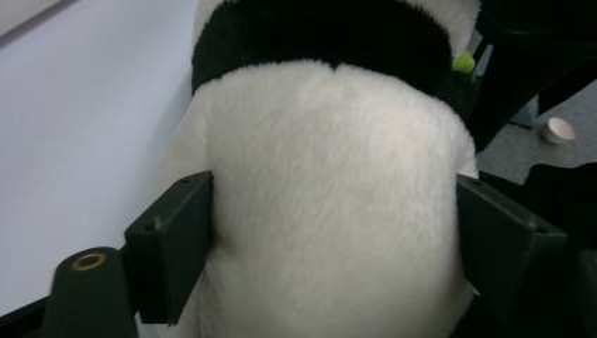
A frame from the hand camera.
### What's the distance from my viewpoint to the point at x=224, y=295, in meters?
0.09 metres

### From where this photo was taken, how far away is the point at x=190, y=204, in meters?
0.08 metres

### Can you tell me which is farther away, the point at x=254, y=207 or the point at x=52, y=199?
the point at x=52, y=199

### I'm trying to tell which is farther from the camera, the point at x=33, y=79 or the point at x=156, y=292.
the point at x=33, y=79

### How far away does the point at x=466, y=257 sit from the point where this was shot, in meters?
0.08 metres

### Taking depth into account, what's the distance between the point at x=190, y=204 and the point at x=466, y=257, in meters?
0.08 metres

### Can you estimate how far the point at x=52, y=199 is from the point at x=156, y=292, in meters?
0.15 metres

